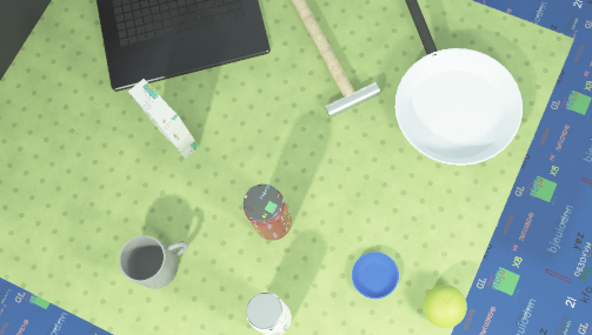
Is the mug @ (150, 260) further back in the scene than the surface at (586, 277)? no
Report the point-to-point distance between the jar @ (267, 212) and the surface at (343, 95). about 0.33 m
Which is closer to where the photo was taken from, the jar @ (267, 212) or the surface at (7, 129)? the jar @ (267, 212)
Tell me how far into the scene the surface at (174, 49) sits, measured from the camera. about 1.45 m
